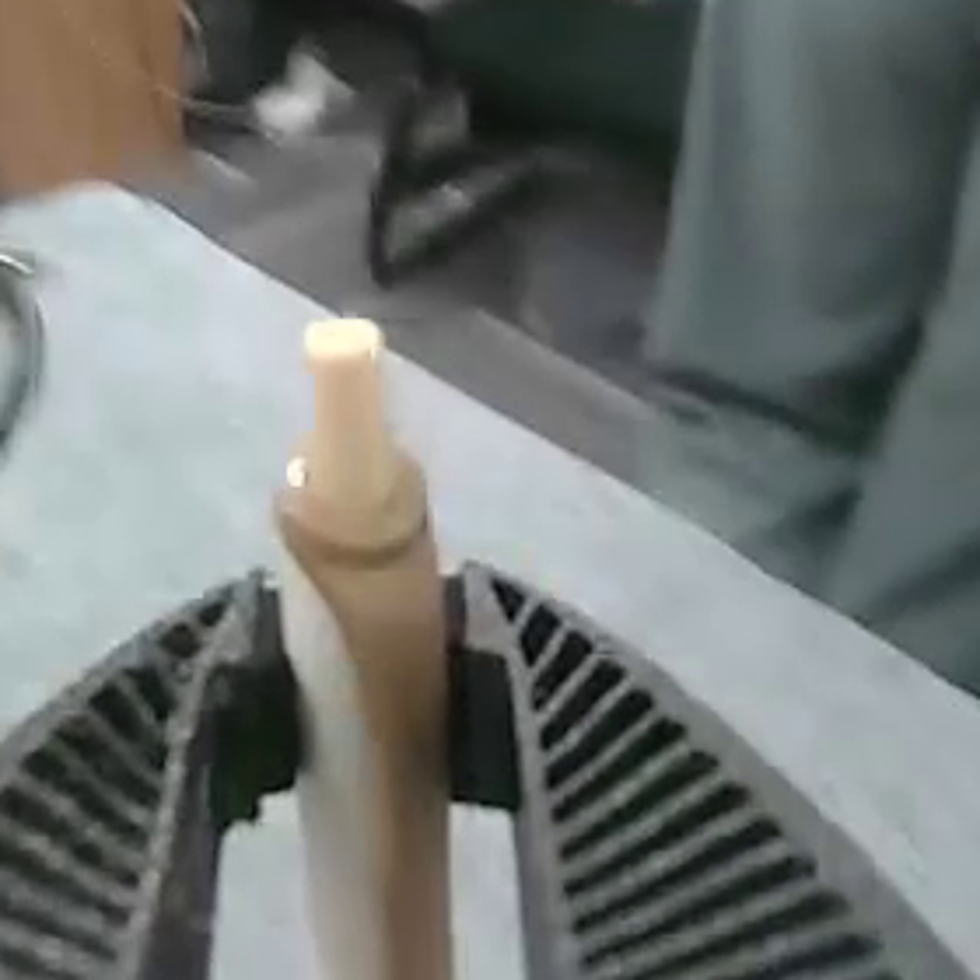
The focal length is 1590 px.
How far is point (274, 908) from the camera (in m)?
0.45
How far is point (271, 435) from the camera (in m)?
0.63
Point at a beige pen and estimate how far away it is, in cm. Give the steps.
Location: (362, 600)
Endpoints: (302, 773), (442, 762)
Apparent size = sqrt((442 - 302)^2 + (773 - 762)^2) = 140 px
Actual size ≈ 1.1 cm
Depth = focal length * actual size / apparent size = 1590 * 1.1 / 140 = 12.5 cm
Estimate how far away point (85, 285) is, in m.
0.70
